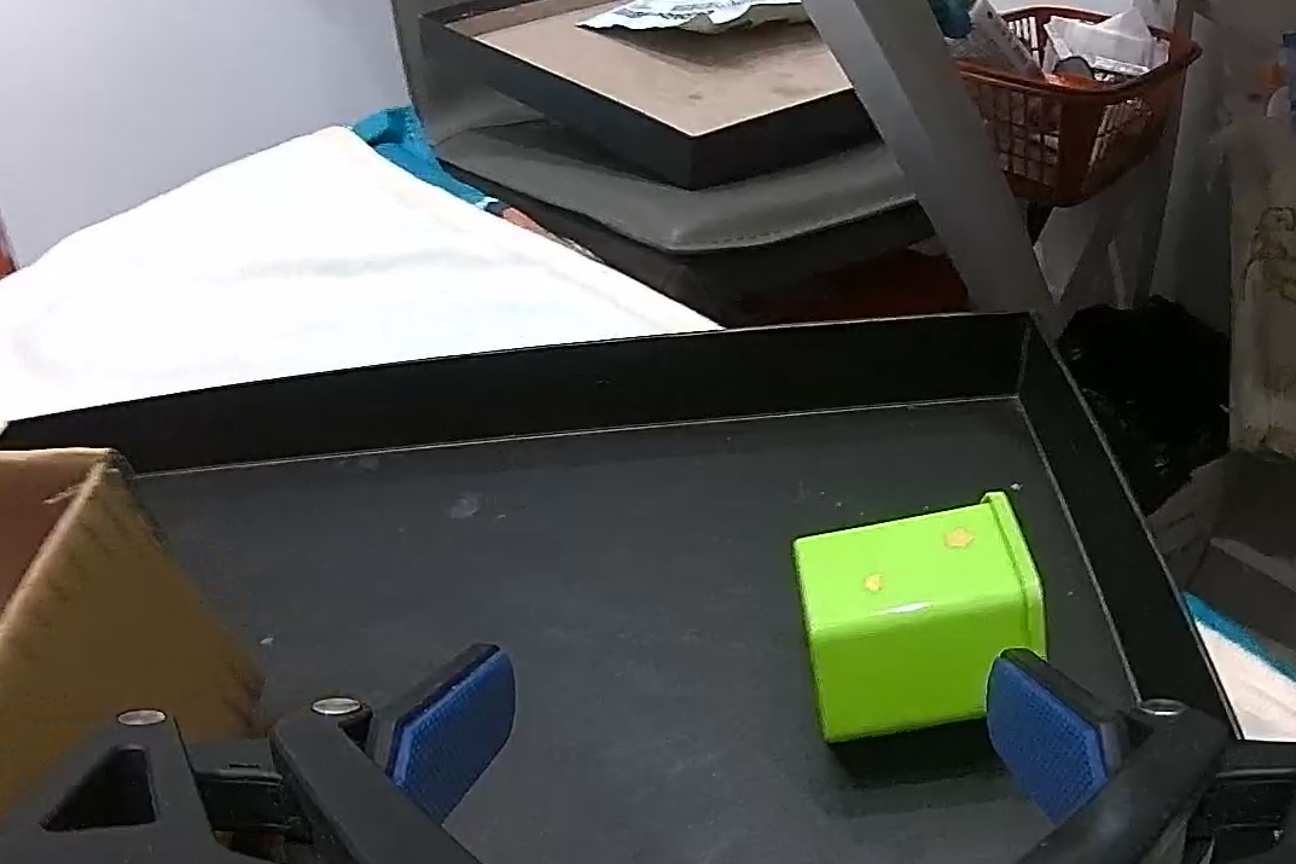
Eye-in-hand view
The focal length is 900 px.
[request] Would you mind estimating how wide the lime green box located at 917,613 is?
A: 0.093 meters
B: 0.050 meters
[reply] B
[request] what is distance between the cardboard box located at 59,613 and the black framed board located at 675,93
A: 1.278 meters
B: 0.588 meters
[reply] B
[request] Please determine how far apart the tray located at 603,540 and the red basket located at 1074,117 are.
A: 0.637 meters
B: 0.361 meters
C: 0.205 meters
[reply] B
